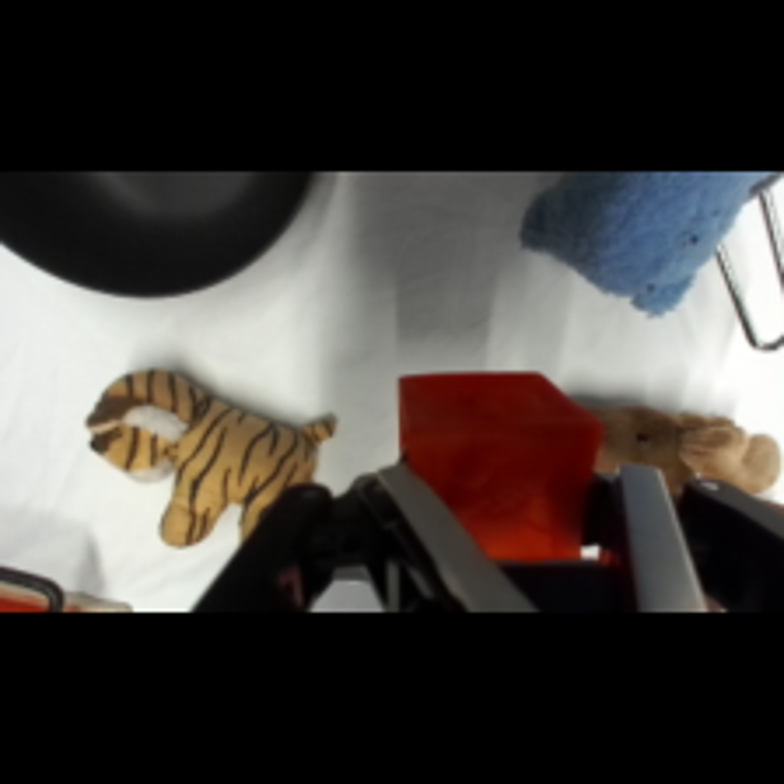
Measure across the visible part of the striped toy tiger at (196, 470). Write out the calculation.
Actual size ~ 8.6 cm
Endpoints: (175, 545), (218, 398)
Size in the image = sqrt((218 - 175)**2 + (545 - 398)**2) = 153 px
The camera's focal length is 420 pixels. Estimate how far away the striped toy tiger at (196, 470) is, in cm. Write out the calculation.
Depth = focal length * actual size / size in the image = 420 * 8.6 / 153 = 23.6 cm
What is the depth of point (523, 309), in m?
0.269
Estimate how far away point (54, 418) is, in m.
0.280
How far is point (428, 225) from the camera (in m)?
0.251
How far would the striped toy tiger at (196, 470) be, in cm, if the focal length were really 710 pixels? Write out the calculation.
Depth = focal length * actual size / size in the image = 710 * 8.6 / 153 = 39.9 cm
